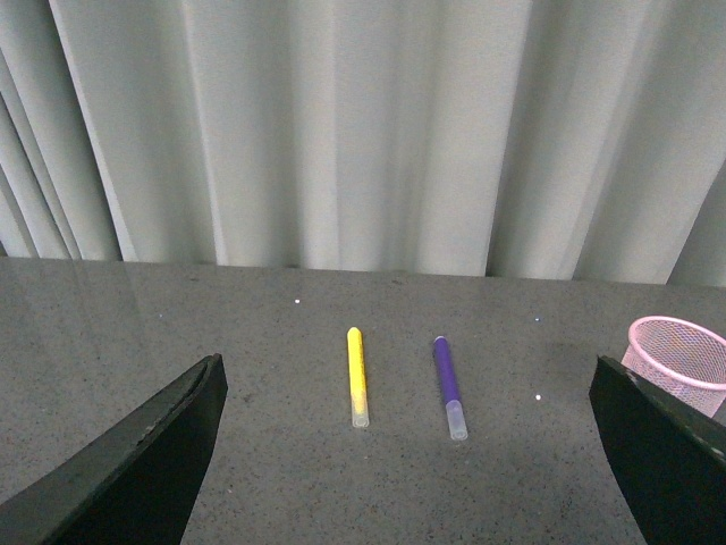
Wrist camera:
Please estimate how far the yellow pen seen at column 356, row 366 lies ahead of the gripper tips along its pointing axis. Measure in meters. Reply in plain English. Ignoring sideways offset, the yellow pen seen at column 356, row 366 is ahead of the fingertips along the gripper's axis by 0.290 m.
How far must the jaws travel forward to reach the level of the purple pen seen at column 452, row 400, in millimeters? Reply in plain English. Counting only the direction the gripper points, the purple pen seen at column 452, row 400 is ahead of the jaw tips by 243 mm.
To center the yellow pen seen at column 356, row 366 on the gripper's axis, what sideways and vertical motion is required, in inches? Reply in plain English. The alignment correction needed for the yellow pen seen at column 356, row 366 in gripper coordinates is 0.6 in to the left and 9.8 in down.
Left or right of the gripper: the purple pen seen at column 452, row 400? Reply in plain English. Aligning the TCP with the purple pen seen at column 452, row 400 requires a shift to the right.
